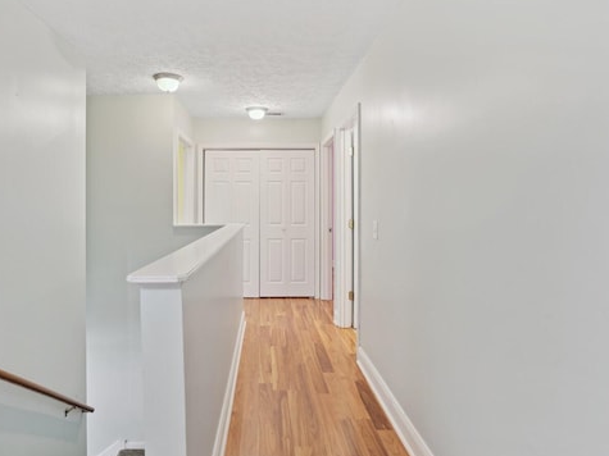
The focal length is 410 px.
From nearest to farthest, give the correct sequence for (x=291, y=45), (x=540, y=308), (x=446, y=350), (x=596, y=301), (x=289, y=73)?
1. (x=596, y=301)
2. (x=540, y=308)
3. (x=446, y=350)
4. (x=291, y=45)
5. (x=289, y=73)

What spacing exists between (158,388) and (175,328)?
0.19 metres

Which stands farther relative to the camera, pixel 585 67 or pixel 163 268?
pixel 163 268

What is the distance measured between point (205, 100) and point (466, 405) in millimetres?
3868

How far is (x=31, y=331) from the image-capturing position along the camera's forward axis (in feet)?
7.44

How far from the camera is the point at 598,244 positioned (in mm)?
947

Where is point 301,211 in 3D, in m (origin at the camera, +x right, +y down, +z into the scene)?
(-0.05, -0.22, 5.56)

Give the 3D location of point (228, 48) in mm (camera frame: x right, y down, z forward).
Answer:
(-544, -1283, 2890)

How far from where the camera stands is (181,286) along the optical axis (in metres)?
1.17

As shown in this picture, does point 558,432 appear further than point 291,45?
No

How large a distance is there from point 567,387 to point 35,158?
2706 mm

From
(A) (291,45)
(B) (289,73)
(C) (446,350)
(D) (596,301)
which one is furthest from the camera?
(B) (289,73)

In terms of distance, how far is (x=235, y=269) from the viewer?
11.3 ft

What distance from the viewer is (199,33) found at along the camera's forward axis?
8.65ft

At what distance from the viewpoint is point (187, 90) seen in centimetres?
399

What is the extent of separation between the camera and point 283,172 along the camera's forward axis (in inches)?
218

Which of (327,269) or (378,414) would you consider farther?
(327,269)

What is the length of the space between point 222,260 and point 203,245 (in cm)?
40

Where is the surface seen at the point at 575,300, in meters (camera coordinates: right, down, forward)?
(0.62, 0.17, 1.02)

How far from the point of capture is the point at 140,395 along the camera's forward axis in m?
4.07

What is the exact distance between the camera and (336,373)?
3083 millimetres

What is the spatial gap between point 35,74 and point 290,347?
278 cm

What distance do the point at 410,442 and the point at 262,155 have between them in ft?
13.5
